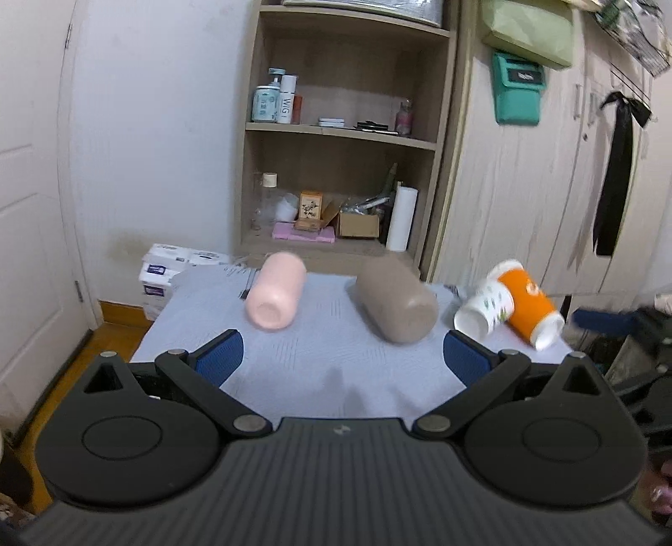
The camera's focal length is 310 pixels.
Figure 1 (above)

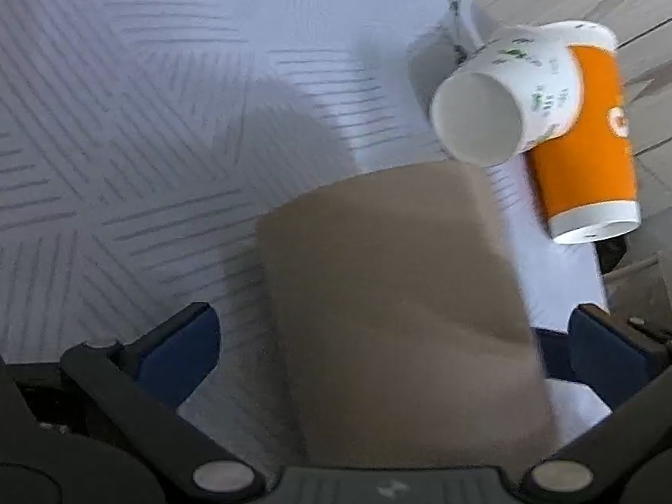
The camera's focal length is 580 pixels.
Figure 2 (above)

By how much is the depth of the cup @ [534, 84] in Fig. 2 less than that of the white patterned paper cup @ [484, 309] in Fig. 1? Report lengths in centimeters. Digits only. 7.9
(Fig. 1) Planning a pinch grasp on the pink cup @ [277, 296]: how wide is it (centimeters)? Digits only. 5.7
